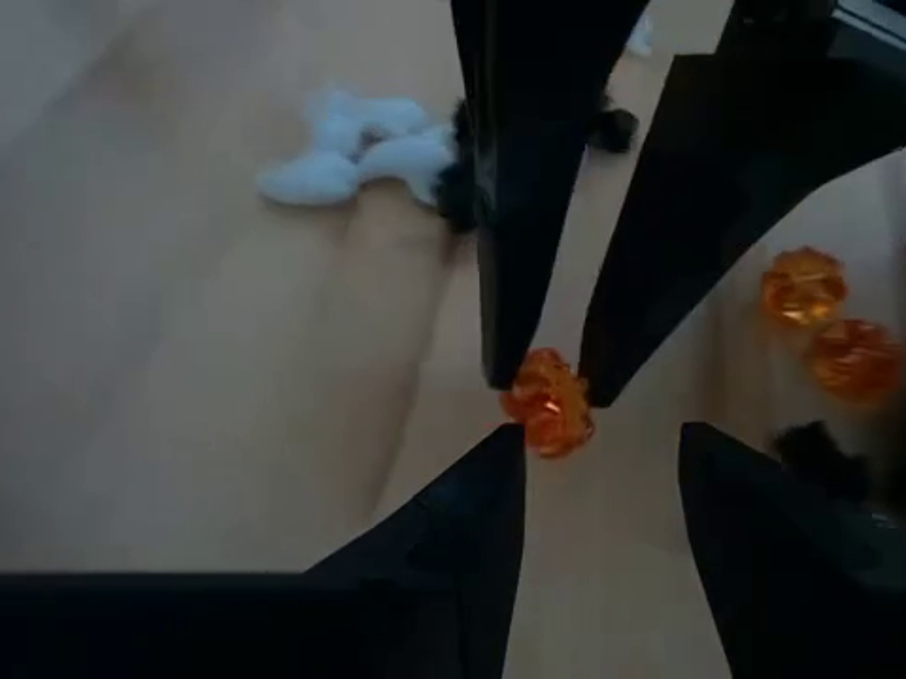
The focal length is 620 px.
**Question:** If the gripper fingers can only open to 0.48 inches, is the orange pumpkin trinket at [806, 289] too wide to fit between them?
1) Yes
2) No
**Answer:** 1

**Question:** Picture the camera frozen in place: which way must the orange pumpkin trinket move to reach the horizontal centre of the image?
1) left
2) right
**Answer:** 1

